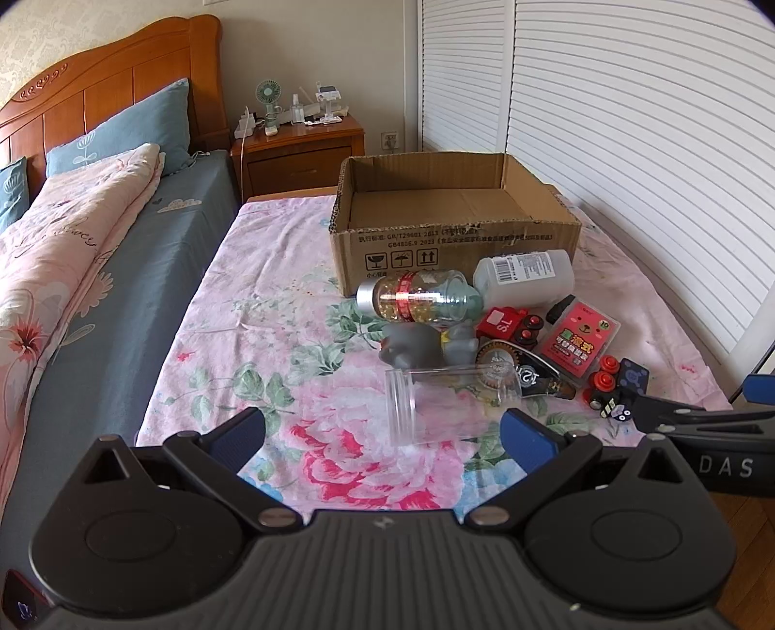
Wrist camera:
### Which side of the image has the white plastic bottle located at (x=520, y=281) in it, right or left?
Right

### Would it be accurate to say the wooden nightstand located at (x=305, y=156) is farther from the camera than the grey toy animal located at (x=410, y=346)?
Yes

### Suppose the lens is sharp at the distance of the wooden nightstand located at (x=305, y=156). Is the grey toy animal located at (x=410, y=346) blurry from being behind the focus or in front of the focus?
In front of the focus

